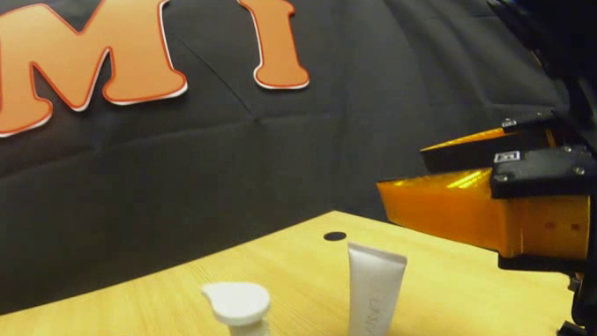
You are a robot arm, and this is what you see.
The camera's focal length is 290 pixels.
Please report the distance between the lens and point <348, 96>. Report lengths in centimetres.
84.9cm
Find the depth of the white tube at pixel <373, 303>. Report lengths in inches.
8.5in
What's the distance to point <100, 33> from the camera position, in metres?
0.411m
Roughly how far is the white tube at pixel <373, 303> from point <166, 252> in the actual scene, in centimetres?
51.2cm
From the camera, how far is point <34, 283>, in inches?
13.7in
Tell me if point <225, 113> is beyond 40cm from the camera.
Yes
